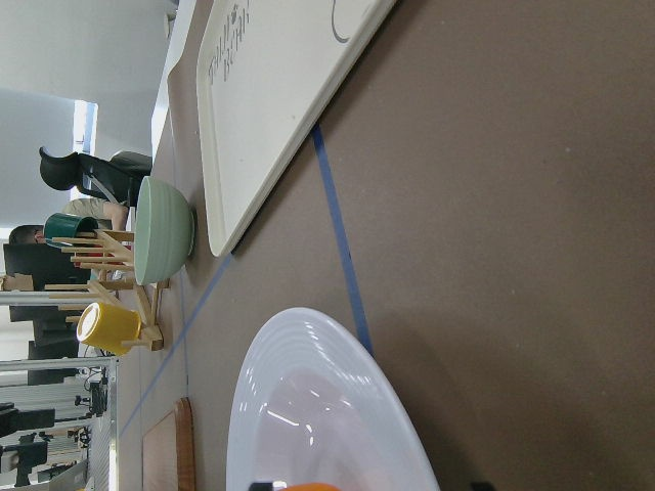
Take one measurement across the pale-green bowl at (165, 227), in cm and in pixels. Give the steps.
True span ≈ 11.5 cm
Edges: (164, 182), (164, 279)
Span in pixels = 279 - 182 = 97 px
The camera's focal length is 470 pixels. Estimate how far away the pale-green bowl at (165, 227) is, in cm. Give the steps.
Distance from the camera = focal length * true span / span in pixels = 470 * 11.5 / 97 = 55.7 cm
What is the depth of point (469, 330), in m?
0.177
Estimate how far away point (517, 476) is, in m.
0.155
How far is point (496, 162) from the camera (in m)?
0.170
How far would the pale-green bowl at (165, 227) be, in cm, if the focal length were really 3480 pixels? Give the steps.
Distance from the camera = focal length * true span / span in pixels = 3480 * 11.5 / 97 = 412.6 cm
